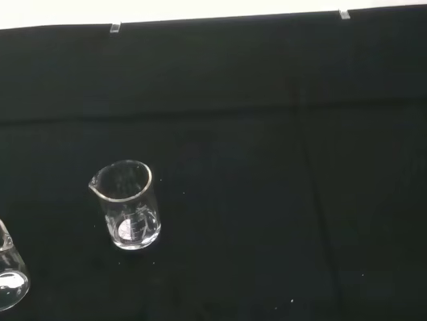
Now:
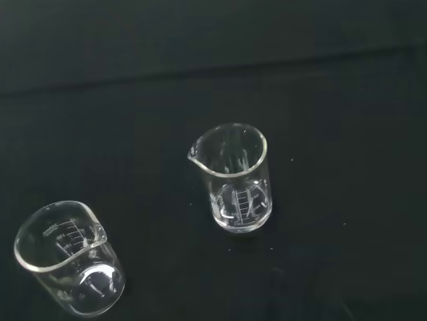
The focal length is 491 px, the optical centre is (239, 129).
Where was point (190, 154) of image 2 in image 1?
[91, 183]
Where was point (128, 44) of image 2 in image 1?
[64, 89]
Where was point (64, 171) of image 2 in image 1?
out of view
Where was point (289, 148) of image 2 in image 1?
[184, 184]
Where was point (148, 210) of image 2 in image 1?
[58, 230]
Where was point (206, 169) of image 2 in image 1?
[102, 196]
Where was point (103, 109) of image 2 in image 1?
[33, 143]
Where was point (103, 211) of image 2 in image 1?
[20, 229]
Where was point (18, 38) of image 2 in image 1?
out of view
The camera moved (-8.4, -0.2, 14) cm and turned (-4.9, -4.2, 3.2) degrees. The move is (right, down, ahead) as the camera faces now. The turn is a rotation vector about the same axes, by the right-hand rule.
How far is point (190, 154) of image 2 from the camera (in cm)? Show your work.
Same point in image 1: (91, 183)
Lens distortion: small
With the camera's turn undone = (91, 183) rotated by (4.9, 4.2, -3.2) degrees = (132, 147)
Parallax in x = 132 - 190 = -58 px
Pixels from centre = 132 - 239 = -107 px
Depth = (focal length · move right - pixels from centre · move ahead) / parallax = (491 · (-8.4) - (-107) · 14) / (-58) = (-4124.4 - (-1498)) / (-58) = -2626.4 / (-58) = 45.3 cm
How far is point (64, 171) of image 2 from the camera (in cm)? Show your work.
Same point in image 1: out of view, so can't triangulate
Depth by eye ≈ 59.8 cm
